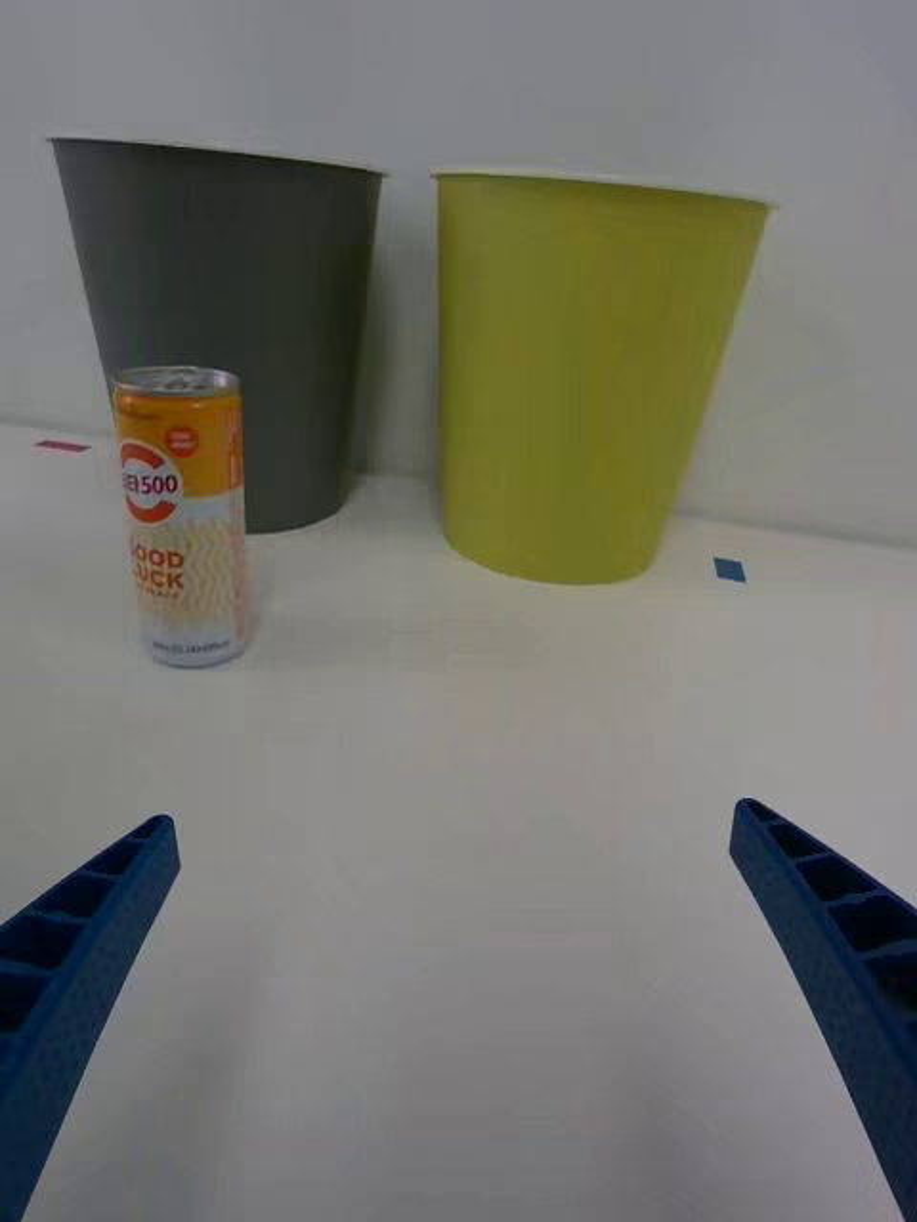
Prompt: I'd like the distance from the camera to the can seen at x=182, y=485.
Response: Maybe 31.8 cm.

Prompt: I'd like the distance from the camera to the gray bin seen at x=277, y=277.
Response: Maybe 43.8 cm.

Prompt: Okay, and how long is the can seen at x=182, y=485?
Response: Roughly 13.8 cm at its longest.

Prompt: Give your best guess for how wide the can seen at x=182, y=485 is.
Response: Looks like 4.9 cm.

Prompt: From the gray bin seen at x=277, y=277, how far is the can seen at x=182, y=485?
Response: The distance is about 18.7 cm.

